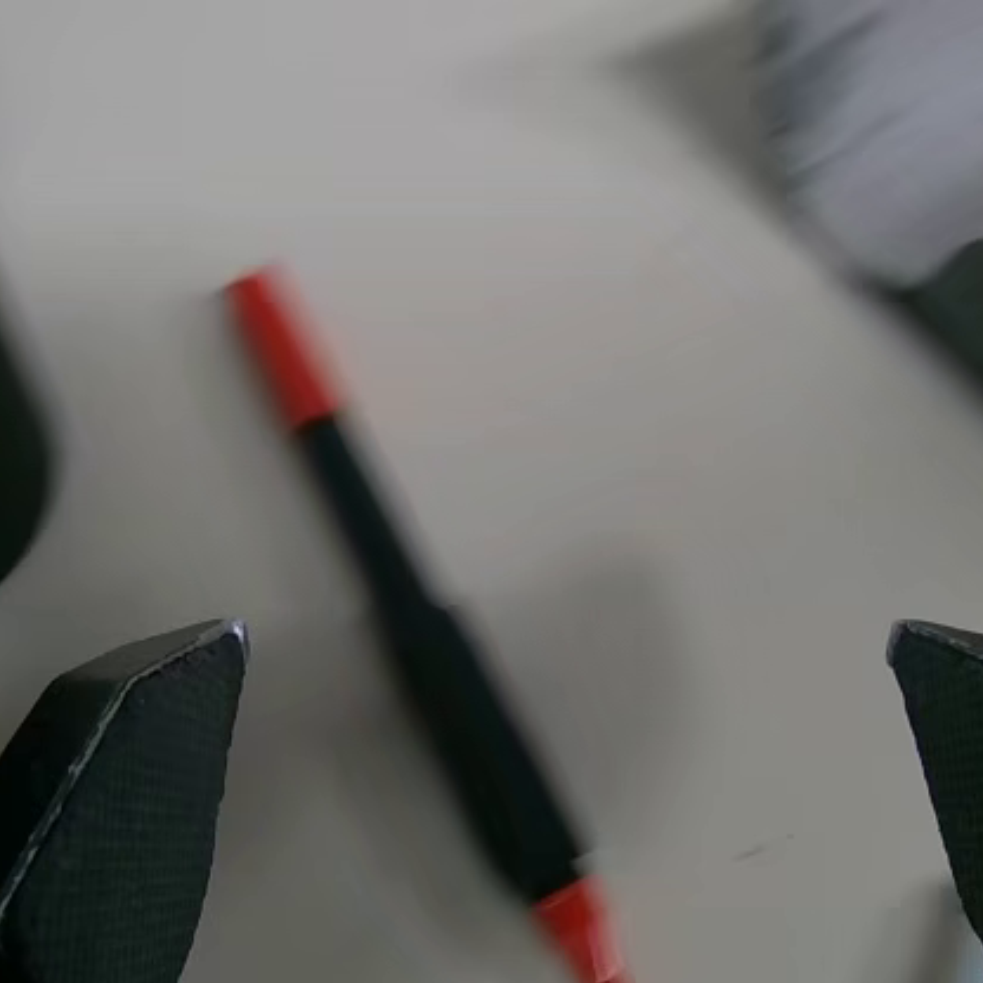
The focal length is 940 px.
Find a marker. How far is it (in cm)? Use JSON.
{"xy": [523, 832], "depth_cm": 12.3}
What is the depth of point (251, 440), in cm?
14.8
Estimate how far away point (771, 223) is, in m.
0.18
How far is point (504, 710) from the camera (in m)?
0.13
